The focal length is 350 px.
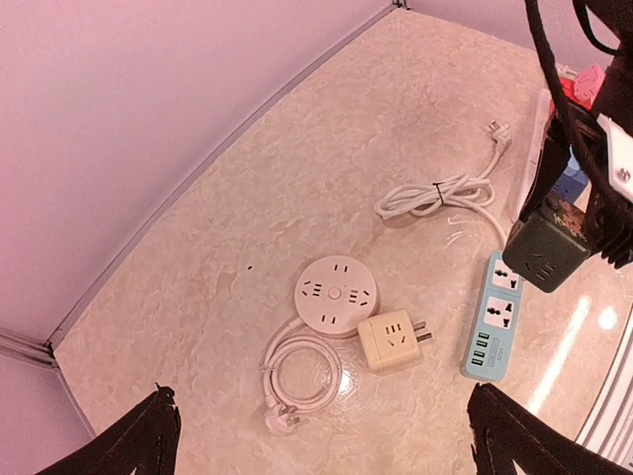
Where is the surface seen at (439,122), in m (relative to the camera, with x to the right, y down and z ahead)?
(0.208, -0.197, 0.549)

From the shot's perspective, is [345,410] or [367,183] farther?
[367,183]

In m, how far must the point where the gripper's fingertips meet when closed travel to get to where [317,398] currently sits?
0.323

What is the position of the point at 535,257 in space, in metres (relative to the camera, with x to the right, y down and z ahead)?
(0.166, 0.015, 0.231)

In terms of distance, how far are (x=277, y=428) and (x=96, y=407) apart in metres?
0.316

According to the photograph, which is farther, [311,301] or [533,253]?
[311,301]

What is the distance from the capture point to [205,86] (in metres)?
0.547

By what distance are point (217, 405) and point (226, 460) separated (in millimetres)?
75

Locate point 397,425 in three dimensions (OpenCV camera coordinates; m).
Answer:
(0.092, 0.215, 0.357)

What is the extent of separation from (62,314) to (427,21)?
3.347 feet

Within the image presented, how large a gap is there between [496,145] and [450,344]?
330 millimetres

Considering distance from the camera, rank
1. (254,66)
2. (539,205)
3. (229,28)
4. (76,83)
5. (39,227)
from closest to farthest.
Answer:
1. (539,205)
2. (76,83)
3. (39,227)
4. (229,28)
5. (254,66)

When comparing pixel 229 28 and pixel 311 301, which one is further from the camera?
pixel 229 28

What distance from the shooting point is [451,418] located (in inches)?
13.67

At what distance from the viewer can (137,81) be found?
0.445 m

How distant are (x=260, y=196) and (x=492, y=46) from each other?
0.606 meters

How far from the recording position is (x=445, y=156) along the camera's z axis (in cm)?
51.4

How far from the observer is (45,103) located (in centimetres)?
34.5

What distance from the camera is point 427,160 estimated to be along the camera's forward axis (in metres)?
0.516

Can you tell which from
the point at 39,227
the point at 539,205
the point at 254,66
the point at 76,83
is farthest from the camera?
the point at 254,66

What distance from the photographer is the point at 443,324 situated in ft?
1.316

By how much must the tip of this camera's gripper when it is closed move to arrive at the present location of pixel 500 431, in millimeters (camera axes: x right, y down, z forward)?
(46, -1, -22)

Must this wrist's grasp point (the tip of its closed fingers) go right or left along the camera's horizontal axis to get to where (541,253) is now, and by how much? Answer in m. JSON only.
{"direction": "right", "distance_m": 0.167}

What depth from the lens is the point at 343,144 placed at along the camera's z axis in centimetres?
56.3

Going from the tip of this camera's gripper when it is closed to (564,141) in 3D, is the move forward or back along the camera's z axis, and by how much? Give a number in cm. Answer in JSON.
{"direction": "forward", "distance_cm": 8.7}

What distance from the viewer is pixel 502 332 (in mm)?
351

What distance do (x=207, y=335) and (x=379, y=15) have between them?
829 mm
